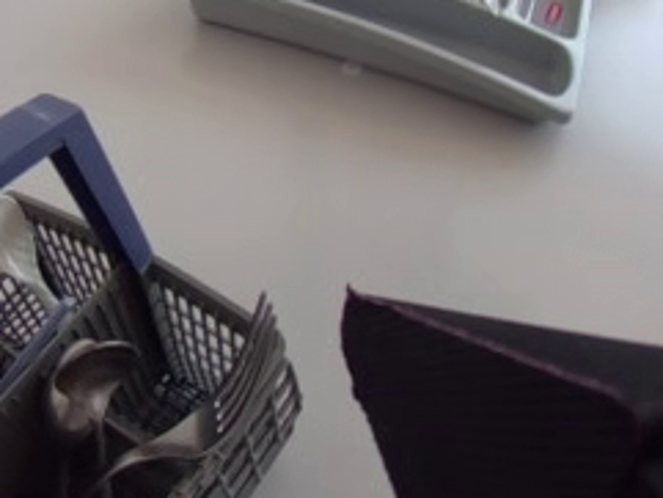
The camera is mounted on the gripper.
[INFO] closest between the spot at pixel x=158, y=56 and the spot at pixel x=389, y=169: the spot at pixel x=389, y=169
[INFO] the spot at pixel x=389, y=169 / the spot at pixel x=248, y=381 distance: 24.6cm
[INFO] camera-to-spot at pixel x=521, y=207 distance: 41.5cm
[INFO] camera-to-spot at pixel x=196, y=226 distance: 39.6cm
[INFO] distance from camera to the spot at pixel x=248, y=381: 21.9cm
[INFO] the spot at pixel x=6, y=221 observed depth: 25.0cm
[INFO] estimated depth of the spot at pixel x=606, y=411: 5.5cm
